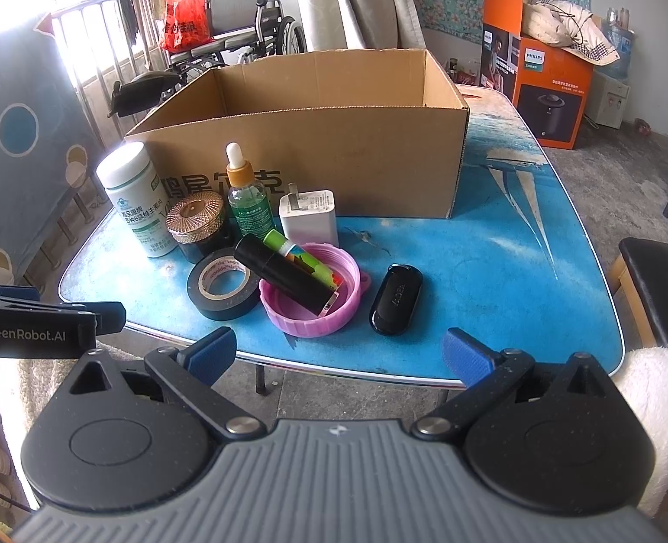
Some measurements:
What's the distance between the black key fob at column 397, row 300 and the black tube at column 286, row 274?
8cm
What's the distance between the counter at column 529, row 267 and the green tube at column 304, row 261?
20cm
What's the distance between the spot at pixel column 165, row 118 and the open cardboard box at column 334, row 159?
22cm
